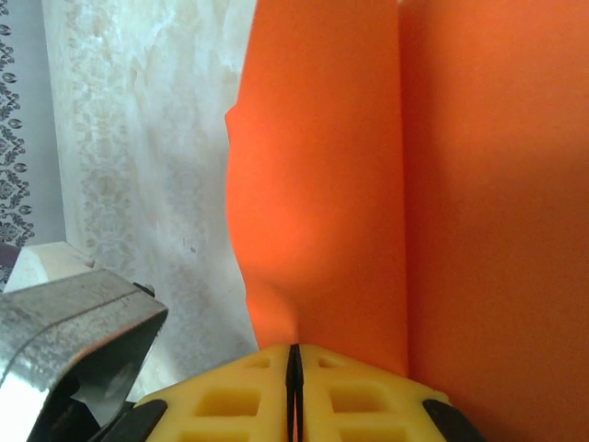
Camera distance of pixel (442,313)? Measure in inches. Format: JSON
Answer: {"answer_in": 3}
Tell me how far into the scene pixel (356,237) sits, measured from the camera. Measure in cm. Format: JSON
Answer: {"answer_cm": 8}
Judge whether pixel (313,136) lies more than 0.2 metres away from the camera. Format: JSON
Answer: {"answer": false}
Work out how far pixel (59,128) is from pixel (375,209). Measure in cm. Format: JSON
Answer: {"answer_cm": 50}
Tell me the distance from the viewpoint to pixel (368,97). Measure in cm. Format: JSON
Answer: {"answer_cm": 8}
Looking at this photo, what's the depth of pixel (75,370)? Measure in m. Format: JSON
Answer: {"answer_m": 0.08}
